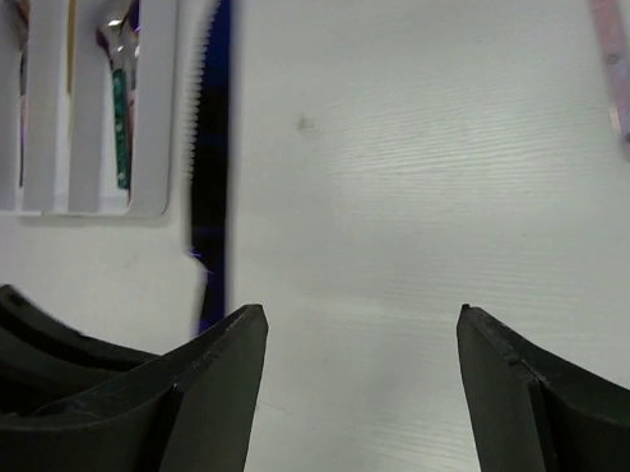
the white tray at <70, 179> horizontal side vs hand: left
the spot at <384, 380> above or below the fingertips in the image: below
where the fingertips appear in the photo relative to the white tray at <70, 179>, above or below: below
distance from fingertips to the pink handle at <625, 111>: 21 cm
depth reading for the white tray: 48 cm
